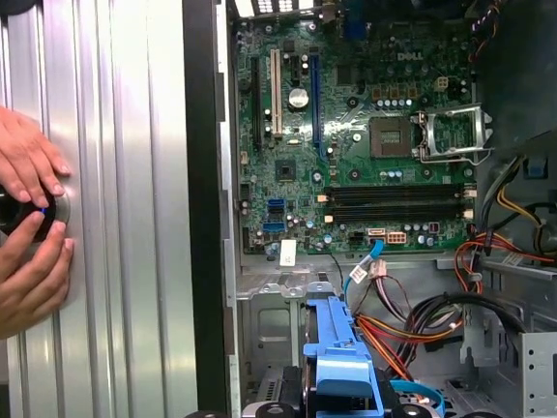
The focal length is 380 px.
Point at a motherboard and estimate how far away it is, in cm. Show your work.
Position in the image: (334, 181)
Edges: (354, 40), (356, 251)
Span in pixels = sqrt((356 - 354)^2 + (251 - 40)^2) = 211 px
Actual span ≈ 21.8 cm
Depth = focal length * actual span / span in pixels = 380 * 21.8 / 211 = 39.3 cm
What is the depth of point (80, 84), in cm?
41.2
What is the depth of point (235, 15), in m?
0.386
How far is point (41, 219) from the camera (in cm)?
38.1
